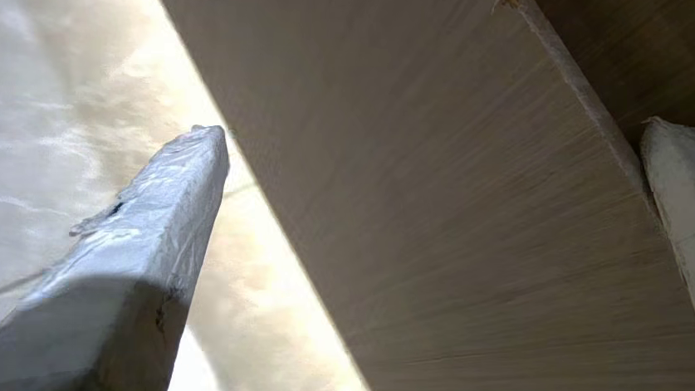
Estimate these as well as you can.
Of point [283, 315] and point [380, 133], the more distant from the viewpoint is point [283, 315].
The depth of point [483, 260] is 0.165 meters.
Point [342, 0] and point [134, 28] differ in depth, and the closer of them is point [342, 0].
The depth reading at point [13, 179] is 0.483 meters.
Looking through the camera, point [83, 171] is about 0.500 meters away.
